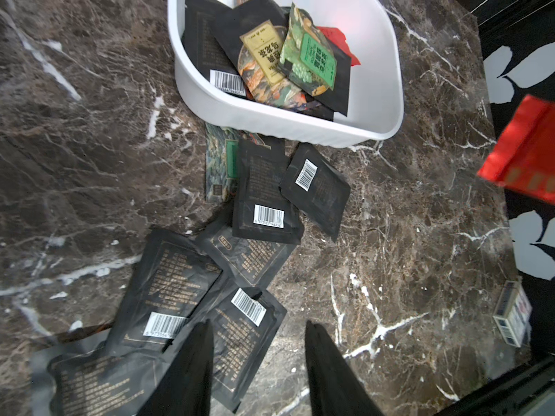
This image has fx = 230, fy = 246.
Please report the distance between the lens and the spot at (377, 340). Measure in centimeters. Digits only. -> 29
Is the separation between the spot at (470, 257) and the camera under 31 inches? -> yes
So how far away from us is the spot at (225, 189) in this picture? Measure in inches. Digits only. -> 8
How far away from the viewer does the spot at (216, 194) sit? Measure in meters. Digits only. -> 0.21
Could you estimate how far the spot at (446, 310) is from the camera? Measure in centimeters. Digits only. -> 37
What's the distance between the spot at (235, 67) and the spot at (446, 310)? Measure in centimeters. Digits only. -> 43
